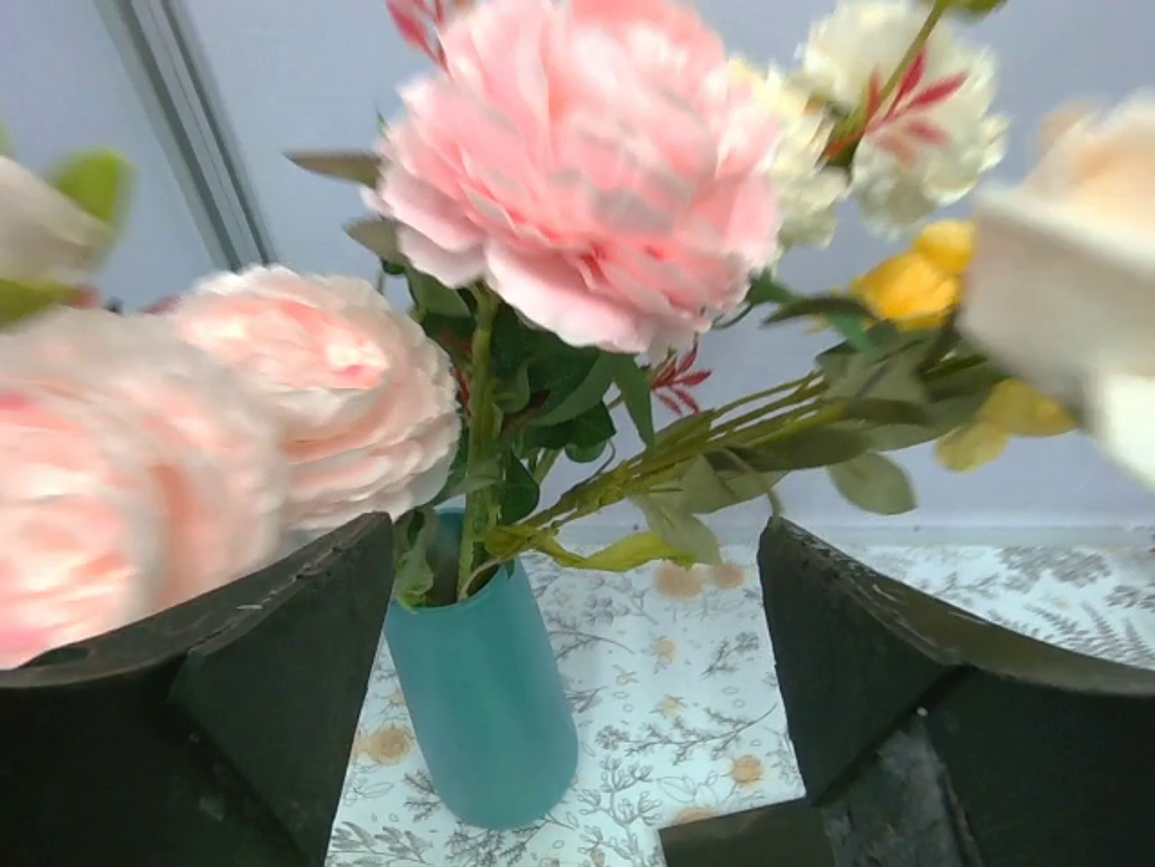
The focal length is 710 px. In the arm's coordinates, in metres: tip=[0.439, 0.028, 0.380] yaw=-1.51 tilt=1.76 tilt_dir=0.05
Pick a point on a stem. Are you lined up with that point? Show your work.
Stem: at (482, 401)
Spot straight below the gripper: below the image
Gap right in the image ≈ -0.030 m
Gap up in the image ≈ 0.073 m
Image right, in the arm's axes = (cos(yaw), sin(yaw)) = (cos(-1.51), sin(-1.51)) = (0.061, -0.998)
Image up, in the arm's axes = (-sin(yaw), cos(yaw)) = (0.998, 0.061)
Move = gap right × image right + gap up × image up = -0.030 × (0.061, -0.998) + 0.073 × (0.998, 0.061) = (0.071, 0.034) m
Goal = tip + move = (0.439, 0.028) + (0.071, 0.034) = (0.510, 0.062) m
Distance to move = √(0.071² + 0.034²) = 0.079 m
Lined up (within 0.02 m)? 0.079 ≥ 0.02, so no
